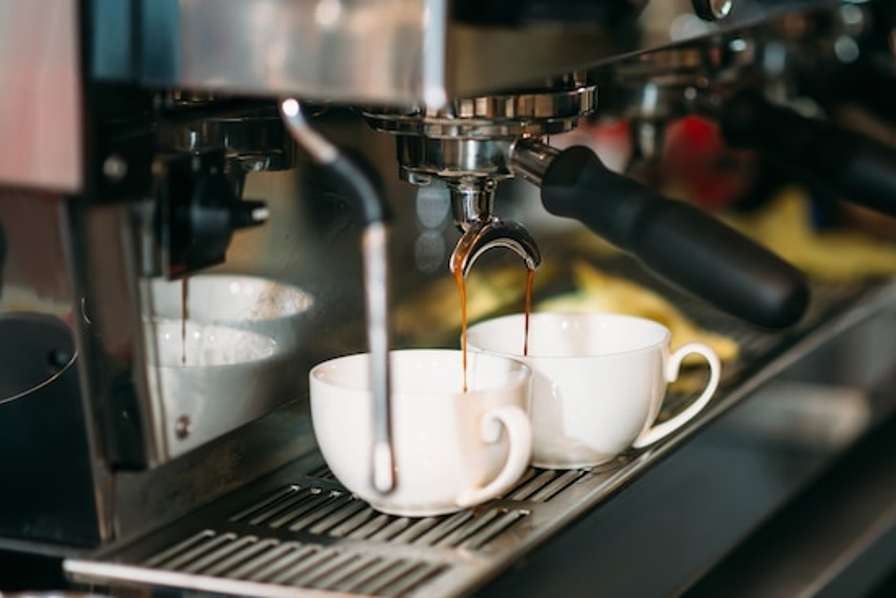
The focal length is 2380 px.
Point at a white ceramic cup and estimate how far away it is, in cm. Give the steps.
Location: (593, 382)
Edges: (469, 349), (704, 404)
Size in the image = √((704 - 469)² + (404 - 349)²) = 241 px
Actual size ≈ 10.2 cm
Distance = focal length × actual size / size in the image = 2380 × 10.2 / 241 = 100.7 cm
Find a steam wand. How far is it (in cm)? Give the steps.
Location: (372, 281)
Edges: (297, 101), (395, 486)
Size in the image = √((395 - 297)² + (486 - 101)²) = 397 px
Actual size ≈ 14.5 cm
Distance = focal length × actual size / size in the image = 2380 × 14.5 / 397 = 86.9 cm
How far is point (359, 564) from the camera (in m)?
0.916
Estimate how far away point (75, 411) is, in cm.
91.3
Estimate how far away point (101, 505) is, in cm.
91.8
